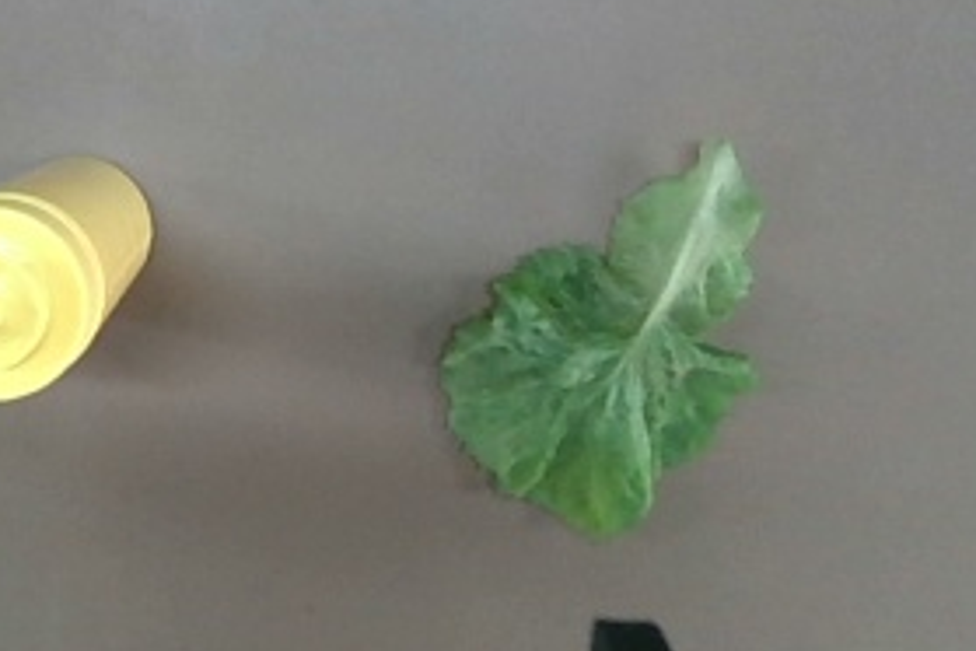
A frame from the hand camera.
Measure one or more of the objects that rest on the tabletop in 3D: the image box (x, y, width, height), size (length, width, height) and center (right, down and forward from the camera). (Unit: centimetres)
green lettuce leaf: [441, 144, 322, 392], [15.7, 11.4, 2.0], [6.0, 1.0, 59.1] cm

